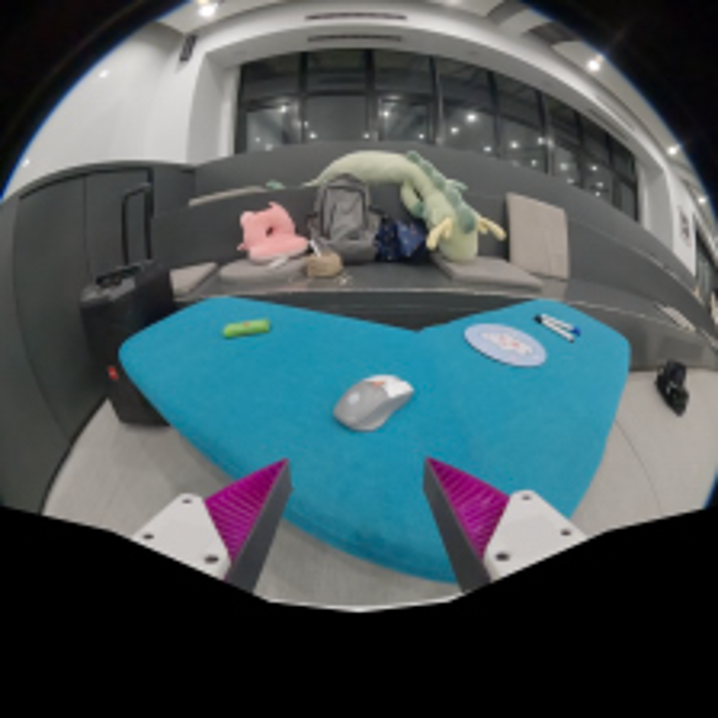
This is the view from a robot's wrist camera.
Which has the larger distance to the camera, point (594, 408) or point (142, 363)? point (142, 363)
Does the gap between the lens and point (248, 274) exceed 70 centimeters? yep
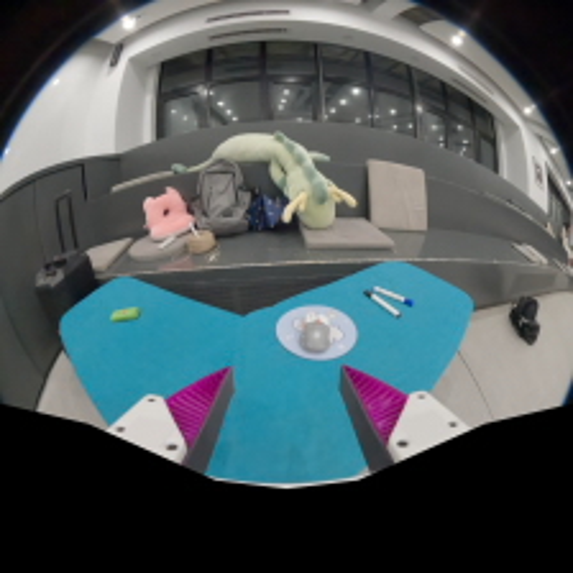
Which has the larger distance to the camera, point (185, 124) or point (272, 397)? point (185, 124)
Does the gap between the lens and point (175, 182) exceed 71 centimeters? yep
